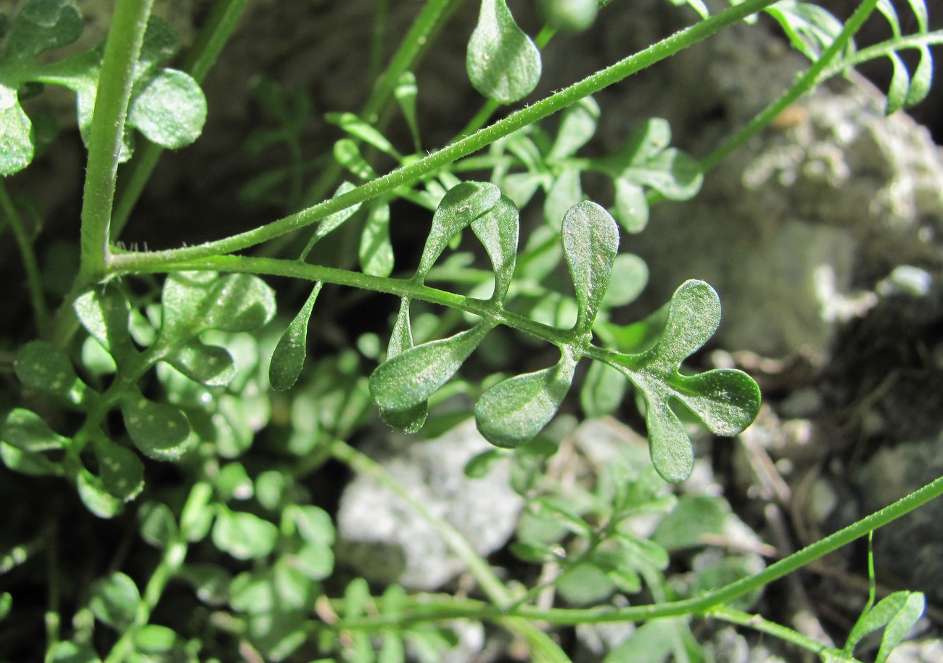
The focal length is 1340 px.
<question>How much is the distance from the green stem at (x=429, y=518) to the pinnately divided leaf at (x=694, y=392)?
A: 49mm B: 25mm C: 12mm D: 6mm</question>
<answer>A</answer>
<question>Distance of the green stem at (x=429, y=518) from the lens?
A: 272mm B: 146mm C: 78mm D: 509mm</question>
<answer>B</answer>
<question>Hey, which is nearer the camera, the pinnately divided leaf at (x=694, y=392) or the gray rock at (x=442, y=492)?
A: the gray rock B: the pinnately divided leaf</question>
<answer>B</answer>
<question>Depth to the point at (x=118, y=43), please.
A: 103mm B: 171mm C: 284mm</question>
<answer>A</answer>
